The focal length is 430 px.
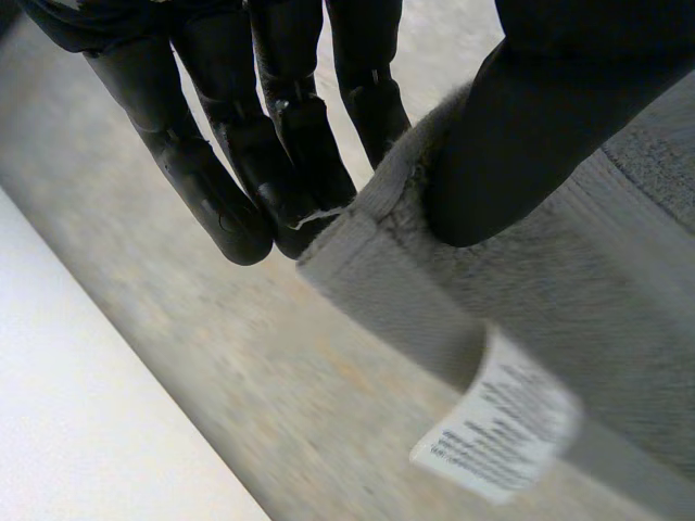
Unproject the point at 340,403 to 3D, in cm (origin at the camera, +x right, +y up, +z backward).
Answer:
(-1.0, -17.7, -54.1)

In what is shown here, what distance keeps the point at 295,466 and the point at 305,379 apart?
0.111 meters

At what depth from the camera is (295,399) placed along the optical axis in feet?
1.823

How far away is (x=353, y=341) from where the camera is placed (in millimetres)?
546

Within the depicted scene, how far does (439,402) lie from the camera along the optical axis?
51.8cm

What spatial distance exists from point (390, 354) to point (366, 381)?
46mm

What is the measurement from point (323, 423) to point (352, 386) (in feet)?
0.201

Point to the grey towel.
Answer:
(576,314)

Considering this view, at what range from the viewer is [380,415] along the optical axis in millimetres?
529

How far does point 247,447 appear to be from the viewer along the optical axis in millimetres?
565

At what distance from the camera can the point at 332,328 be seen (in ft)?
1.819

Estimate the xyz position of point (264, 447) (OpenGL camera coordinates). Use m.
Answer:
(-0.111, -0.242, -0.559)

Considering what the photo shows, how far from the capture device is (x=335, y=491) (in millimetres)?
528

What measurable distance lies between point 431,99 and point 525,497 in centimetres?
47.1

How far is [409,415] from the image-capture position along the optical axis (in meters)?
0.522

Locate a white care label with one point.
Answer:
[494, 430]
